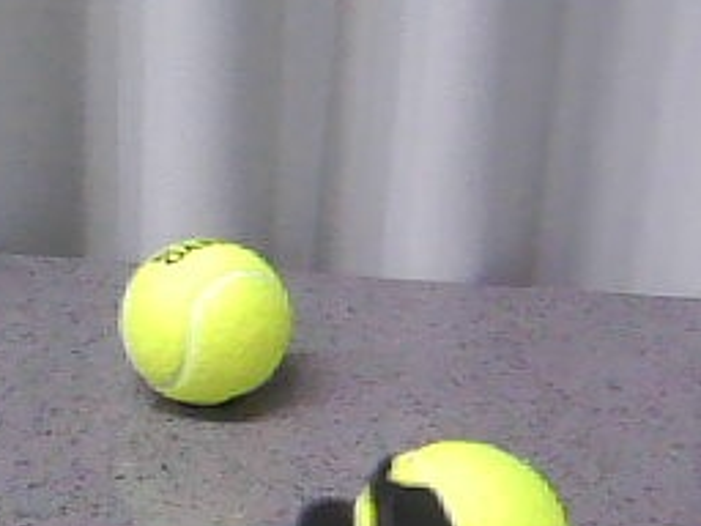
Can I get the width of the tennis ball at (206, 321)? Give it in millimetres.
Probably around 67 millimeters.
The tennis ball at (206, 321) is how far from the camera? Give it in millimetres.
Estimated at 514 millimeters.
